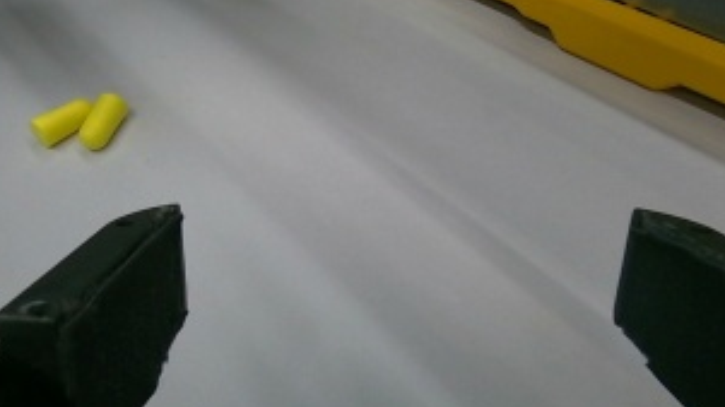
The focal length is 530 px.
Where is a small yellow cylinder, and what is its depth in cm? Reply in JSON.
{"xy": [109, 111], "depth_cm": 21.2}
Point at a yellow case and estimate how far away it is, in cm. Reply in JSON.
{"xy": [627, 39], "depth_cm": 23.0}
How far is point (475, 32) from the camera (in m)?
0.268
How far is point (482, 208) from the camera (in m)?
0.189
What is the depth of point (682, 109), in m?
0.225
